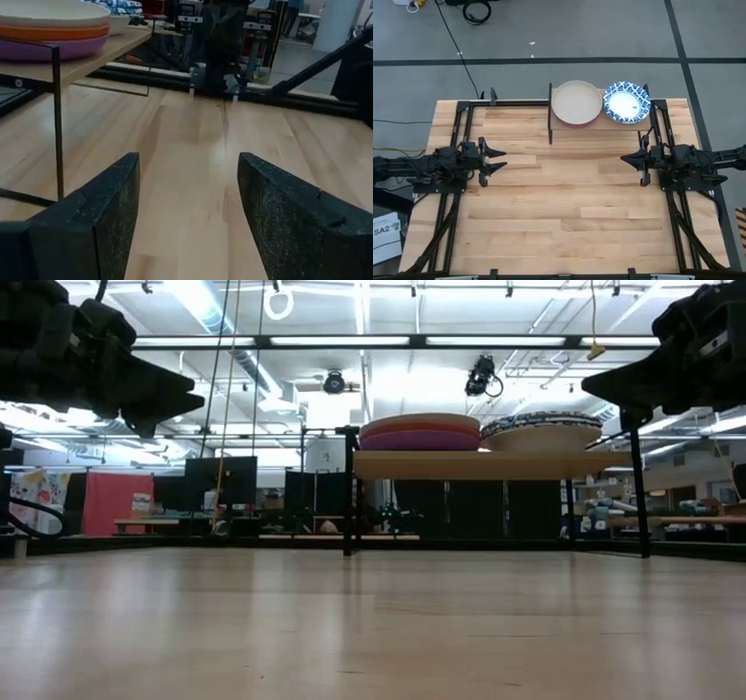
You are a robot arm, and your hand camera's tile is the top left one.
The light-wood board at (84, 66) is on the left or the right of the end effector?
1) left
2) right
1)
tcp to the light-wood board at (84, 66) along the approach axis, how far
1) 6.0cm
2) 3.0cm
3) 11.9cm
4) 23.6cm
4)
